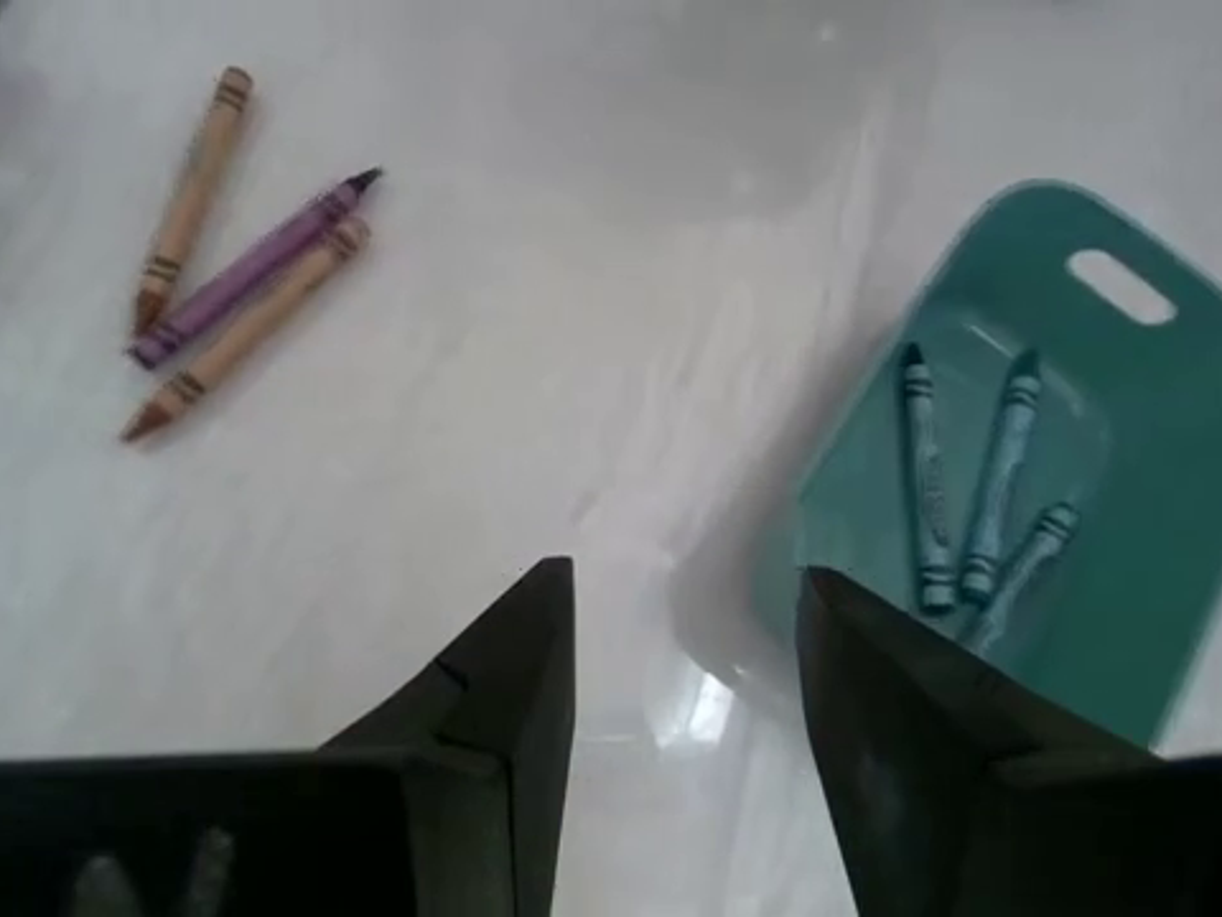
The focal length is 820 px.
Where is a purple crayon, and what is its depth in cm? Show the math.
Position in the image: (238, 281)
Opposite edges: (141, 360), (379, 168)
Size in pixels = sqrt((379 - 141)**2 + (360 - 168)**2) = 306 px
Physical size ~ 9.2 cm
Depth = focal length * physical size / size in pixels = 820 * 9.2 / 306 = 24.7 cm
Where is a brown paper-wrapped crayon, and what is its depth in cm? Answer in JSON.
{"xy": [222, 126], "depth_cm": 25.1}
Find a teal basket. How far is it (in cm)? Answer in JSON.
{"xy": [1167, 408], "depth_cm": 26.1}
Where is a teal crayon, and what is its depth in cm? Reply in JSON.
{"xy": [1019, 396], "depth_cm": 27.7}
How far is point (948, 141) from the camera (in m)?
0.312
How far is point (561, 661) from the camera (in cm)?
8.2
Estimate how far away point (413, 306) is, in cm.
25.4
